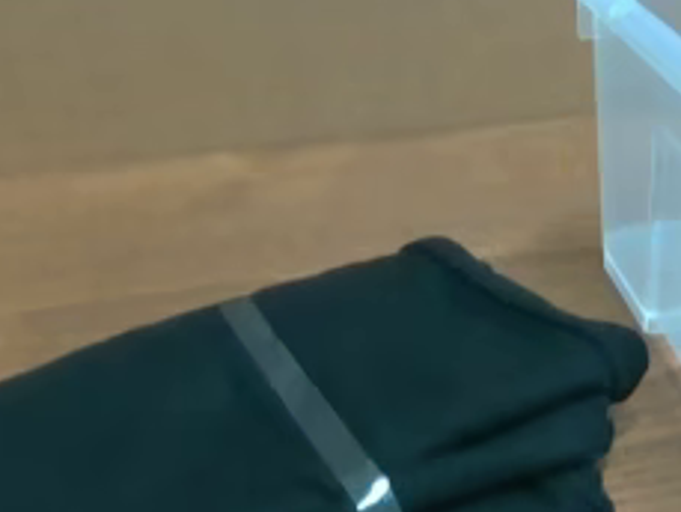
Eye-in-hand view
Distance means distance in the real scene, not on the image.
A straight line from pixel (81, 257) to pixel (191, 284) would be 3.0 inches long.
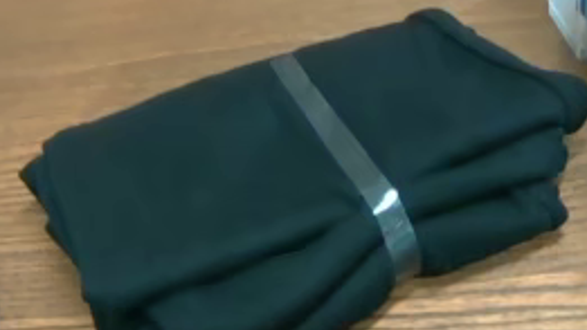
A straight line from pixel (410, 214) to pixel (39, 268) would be 6.9 inches long.
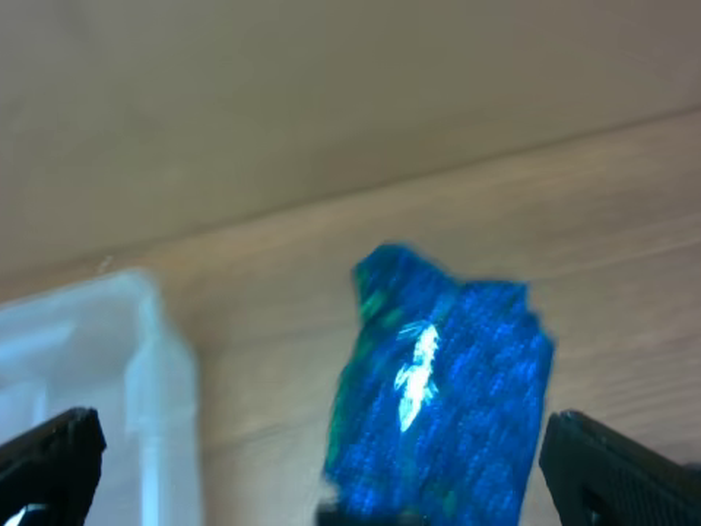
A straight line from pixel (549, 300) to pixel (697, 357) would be 5.1 inches long.
